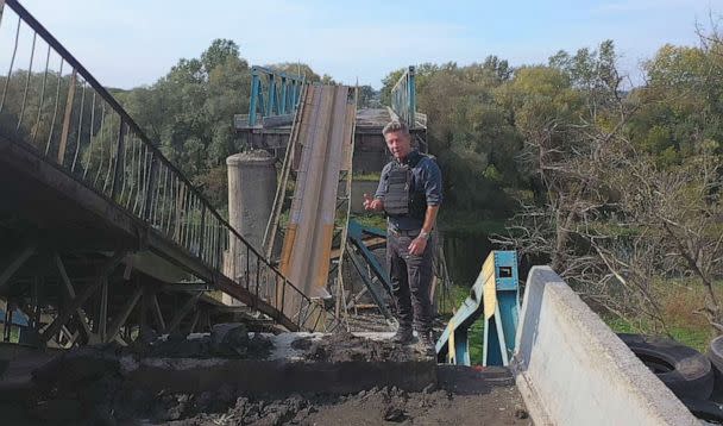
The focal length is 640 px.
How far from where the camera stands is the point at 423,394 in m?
4.30

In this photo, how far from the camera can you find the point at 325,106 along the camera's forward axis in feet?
70.9

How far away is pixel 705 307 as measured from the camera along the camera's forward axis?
13094 millimetres

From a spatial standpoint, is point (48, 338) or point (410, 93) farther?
point (410, 93)

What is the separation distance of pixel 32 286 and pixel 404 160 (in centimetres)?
351

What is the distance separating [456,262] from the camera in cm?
3356

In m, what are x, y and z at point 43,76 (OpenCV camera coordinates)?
(-2.00, -0.86, 4.05)

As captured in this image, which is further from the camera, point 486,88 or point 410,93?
point 486,88

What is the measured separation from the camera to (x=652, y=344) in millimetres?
4719

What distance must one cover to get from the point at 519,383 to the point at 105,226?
327cm

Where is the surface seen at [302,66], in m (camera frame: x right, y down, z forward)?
(-4.38, -10.92, 47.91)

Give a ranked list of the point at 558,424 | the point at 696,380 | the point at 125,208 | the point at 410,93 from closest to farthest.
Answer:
the point at 558,424
the point at 696,380
the point at 125,208
the point at 410,93

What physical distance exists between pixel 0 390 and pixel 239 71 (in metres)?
44.4

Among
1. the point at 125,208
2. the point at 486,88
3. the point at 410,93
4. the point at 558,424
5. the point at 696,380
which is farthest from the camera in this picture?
the point at 486,88

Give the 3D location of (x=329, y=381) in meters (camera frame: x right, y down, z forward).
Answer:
(-0.22, 1.15, 4.41)

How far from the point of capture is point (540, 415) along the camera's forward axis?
375 centimetres

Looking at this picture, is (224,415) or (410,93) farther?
(410,93)

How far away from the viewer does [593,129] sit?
16.3m

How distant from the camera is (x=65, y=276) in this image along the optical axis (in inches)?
219

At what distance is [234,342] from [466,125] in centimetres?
3610

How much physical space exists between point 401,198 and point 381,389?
1.33 metres

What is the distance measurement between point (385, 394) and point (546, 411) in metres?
1.05

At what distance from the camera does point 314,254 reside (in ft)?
47.3
